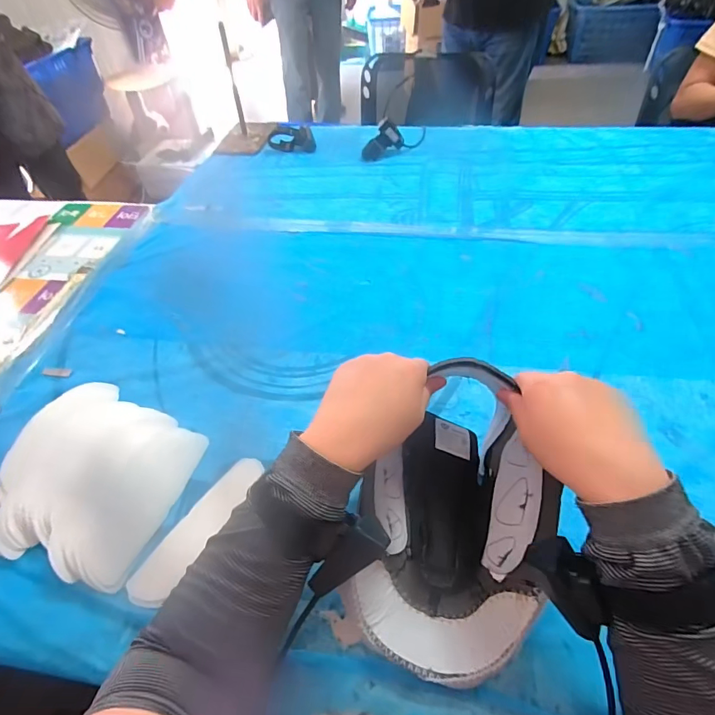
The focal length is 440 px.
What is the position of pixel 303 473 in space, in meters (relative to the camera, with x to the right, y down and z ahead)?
(-0.039, 0.084, 0.316)

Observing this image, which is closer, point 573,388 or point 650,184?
point 573,388

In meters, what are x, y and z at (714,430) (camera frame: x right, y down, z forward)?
(0.420, 0.085, 0.513)

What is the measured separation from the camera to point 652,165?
0.91 meters

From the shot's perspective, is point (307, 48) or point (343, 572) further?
point (307, 48)

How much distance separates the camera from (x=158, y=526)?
48.0 cm

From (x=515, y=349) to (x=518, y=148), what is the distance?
2.111 feet

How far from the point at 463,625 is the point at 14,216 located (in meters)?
1.23

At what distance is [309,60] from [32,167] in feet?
4.95

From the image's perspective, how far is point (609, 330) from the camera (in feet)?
2.07

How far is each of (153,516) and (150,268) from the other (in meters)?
0.53

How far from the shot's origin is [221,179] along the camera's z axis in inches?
42.24

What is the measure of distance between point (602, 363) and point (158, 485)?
584mm

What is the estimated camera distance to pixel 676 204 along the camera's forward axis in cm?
82.3

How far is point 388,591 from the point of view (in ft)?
1.29

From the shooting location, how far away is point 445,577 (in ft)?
1.29

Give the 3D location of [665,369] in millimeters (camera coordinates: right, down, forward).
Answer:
(408, 16, 578)

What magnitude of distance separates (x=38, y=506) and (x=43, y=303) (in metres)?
0.46

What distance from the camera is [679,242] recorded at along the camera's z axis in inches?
29.51

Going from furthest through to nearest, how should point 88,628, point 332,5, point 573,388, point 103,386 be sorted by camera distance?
point 332,5
point 103,386
point 88,628
point 573,388

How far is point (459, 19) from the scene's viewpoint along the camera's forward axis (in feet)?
5.77

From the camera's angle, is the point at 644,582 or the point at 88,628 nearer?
the point at 644,582

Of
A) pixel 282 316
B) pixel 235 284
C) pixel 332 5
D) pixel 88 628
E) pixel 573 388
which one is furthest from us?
pixel 332 5
